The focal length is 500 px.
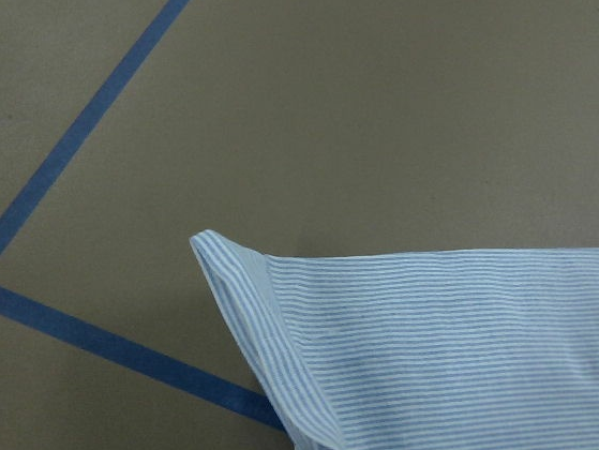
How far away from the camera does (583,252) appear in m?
0.269

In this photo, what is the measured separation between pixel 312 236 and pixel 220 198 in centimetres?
4.7

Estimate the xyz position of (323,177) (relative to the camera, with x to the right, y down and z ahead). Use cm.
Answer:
(1.2, -2.4, 25.5)

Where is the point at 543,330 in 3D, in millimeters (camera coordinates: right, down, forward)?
(117, 51, 240)

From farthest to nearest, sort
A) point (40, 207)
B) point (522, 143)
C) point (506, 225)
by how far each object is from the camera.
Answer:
point (522, 143) > point (506, 225) > point (40, 207)

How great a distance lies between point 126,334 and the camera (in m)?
0.198

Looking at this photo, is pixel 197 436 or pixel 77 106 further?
pixel 77 106

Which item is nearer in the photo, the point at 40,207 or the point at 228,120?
the point at 40,207

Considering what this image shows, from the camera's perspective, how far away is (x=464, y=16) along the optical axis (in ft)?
1.116

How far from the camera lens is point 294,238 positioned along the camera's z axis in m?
0.235

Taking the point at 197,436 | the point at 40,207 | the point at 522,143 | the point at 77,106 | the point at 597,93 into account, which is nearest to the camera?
the point at 197,436

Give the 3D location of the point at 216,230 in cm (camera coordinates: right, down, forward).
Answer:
(-3.8, 0.3, 22.8)

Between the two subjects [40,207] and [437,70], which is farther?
[437,70]

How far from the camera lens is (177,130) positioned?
9.80 inches

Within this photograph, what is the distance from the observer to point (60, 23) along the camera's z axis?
0.865 ft

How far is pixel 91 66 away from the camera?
0.255 m

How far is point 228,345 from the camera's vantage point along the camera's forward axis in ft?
0.669

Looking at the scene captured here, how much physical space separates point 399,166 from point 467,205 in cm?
4.2

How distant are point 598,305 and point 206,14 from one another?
0.265 m

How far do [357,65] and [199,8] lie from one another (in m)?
0.098

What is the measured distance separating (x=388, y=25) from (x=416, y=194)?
12.5 cm

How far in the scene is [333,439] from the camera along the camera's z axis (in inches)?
6.59

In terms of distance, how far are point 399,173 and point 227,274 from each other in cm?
12.3
